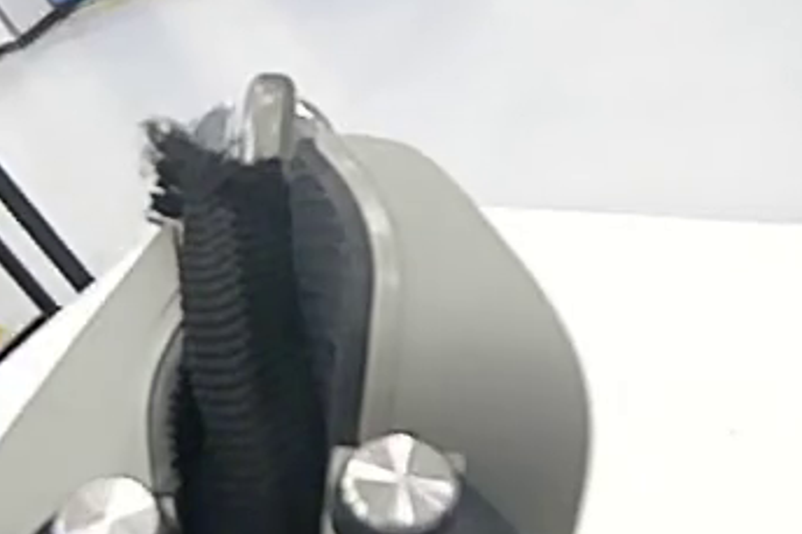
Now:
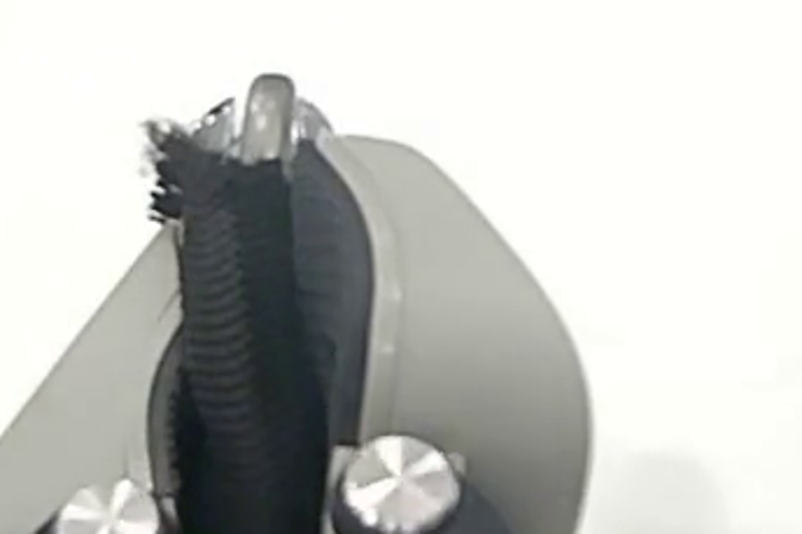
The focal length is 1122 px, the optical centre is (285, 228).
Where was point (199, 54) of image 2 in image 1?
hidden
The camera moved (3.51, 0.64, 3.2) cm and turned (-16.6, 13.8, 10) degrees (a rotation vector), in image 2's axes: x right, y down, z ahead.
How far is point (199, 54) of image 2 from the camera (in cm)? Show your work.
Same point in image 1: hidden, so can't triangulate
Depth ≈ 39.8 cm
